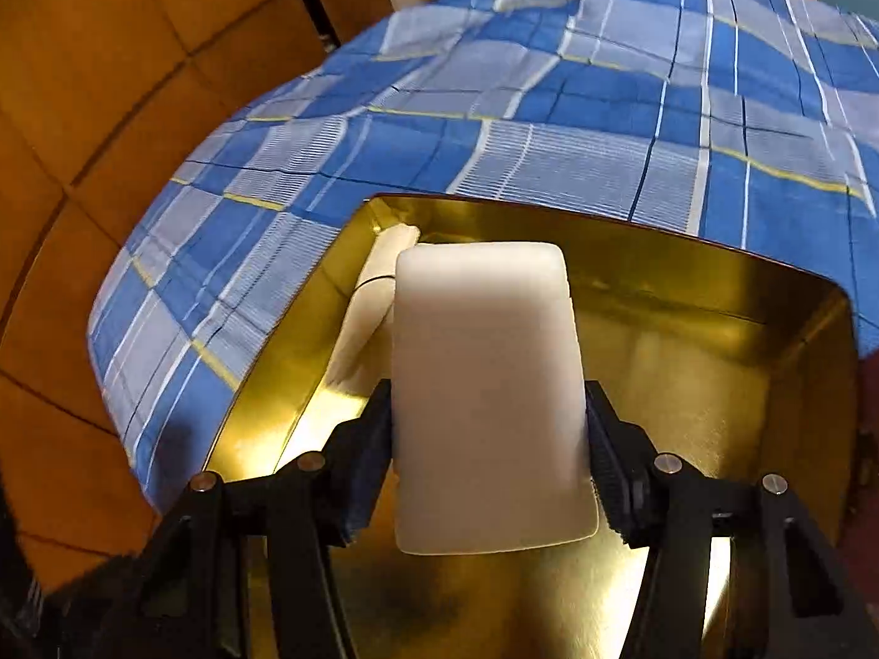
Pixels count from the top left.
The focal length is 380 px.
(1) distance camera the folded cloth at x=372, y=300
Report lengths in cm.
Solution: ~21 centimetres
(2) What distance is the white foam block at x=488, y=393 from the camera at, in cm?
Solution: ~10 centimetres
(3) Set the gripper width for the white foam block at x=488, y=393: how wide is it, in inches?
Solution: ~2 inches
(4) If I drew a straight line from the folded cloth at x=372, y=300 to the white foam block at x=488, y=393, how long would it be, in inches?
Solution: ~5 inches
